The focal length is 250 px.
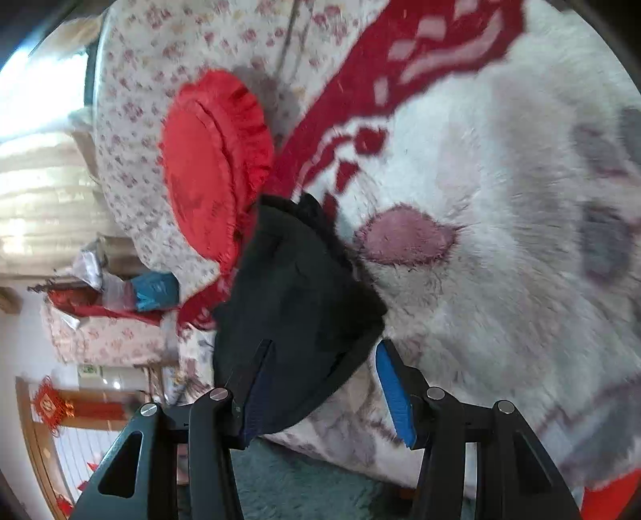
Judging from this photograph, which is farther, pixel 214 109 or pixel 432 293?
pixel 214 109

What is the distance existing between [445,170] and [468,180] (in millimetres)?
12

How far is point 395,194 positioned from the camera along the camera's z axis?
4.31 inches

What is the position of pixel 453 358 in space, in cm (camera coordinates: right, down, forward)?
(5.3, 3.1, 8.7)

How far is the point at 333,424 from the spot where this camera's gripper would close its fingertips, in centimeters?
7.4

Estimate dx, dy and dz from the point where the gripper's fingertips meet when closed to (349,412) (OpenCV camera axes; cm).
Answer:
(1.7, 4.9, 1.6)

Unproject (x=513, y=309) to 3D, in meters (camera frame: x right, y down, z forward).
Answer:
(0.065, 0.009, 0.065)

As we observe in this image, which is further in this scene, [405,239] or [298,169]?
[298,169]

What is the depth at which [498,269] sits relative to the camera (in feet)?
0.227

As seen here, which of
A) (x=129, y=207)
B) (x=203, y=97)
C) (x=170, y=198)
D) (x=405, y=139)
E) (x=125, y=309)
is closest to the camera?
(x=405, y=139)

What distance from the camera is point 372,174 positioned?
0.120m

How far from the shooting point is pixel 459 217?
8.1 cm

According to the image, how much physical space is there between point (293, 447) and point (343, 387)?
7.10 inches

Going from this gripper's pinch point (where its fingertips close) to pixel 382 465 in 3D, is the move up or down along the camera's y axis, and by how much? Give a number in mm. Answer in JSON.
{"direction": "down", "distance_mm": 83}

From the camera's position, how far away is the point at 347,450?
0.151 m

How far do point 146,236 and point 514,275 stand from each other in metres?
1.051

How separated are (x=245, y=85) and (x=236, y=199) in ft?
0.701

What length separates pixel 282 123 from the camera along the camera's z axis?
1.179 ft

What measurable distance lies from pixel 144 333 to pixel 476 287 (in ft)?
6.088

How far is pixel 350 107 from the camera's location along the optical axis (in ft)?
0.442

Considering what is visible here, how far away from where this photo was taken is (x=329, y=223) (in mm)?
151

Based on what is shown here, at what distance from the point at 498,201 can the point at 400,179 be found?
52 millimetres

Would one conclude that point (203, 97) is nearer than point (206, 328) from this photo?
Yes

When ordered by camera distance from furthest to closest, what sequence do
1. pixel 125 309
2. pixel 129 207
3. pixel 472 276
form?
pixel 125 309 > pixel 129 207 > pixel 472 276

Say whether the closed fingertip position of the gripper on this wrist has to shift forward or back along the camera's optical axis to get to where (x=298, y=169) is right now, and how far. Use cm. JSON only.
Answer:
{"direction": "forward", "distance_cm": 7.0}

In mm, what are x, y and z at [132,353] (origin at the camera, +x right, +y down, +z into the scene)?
(-1314, 489, 1285)

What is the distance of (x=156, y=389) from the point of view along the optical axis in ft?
4.172
